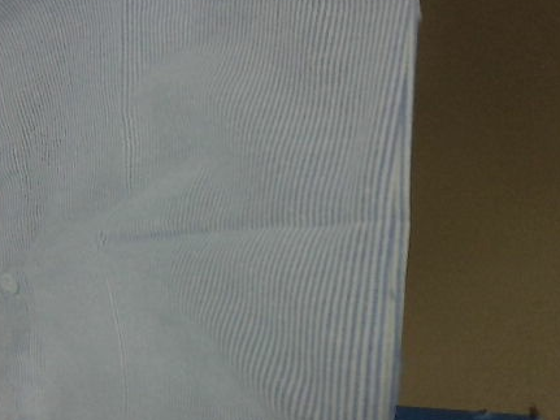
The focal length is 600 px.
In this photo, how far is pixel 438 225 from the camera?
288 mm

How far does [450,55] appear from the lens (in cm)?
26.8

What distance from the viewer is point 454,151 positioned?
277mm

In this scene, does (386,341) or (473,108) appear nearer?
(386,341)

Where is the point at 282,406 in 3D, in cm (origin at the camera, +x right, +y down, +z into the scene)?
(0.1, 6.9, 21.3)

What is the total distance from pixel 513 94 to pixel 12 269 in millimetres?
274

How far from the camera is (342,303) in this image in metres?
0.223

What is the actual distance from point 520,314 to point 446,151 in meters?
0.086

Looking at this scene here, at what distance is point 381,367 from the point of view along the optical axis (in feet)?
0.612

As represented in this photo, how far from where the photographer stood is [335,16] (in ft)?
0.845

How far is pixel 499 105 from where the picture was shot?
0.873 ft

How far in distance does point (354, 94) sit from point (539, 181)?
0.309ft

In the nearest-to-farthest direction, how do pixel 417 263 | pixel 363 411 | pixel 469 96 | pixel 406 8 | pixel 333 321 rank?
pixel 363 411, pixel 333 321, pixel 406 8, pixel 469 96, pixel 417 263

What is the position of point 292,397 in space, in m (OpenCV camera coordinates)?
(0.005, 0.065, 0.211)

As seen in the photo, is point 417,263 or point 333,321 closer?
point 333,321

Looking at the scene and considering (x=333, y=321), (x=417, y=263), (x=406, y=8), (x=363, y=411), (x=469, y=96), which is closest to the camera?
(x=363, y=411)

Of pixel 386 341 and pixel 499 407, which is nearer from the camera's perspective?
pixel 386 341

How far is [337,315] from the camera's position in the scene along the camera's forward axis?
21.9 cm

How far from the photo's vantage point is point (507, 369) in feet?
0.966

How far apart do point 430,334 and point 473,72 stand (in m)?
0.131

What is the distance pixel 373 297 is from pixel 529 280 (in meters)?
0.105

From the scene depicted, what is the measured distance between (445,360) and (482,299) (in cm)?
3.8

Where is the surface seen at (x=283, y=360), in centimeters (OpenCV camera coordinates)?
(0.2, 5.8, 23.2)
